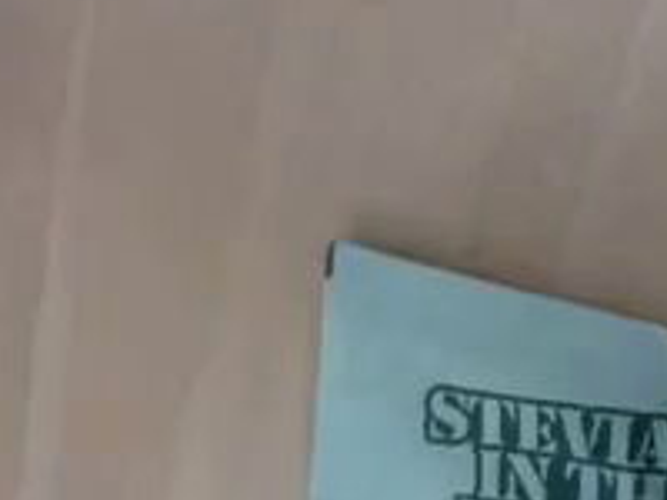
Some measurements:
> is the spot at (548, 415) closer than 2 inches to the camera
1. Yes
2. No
2.
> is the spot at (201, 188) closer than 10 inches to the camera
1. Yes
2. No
1.
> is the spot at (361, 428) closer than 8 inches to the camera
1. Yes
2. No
1.
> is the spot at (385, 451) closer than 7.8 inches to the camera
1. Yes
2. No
1.
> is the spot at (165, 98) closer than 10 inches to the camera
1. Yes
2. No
1.
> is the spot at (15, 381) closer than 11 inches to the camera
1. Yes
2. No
1.
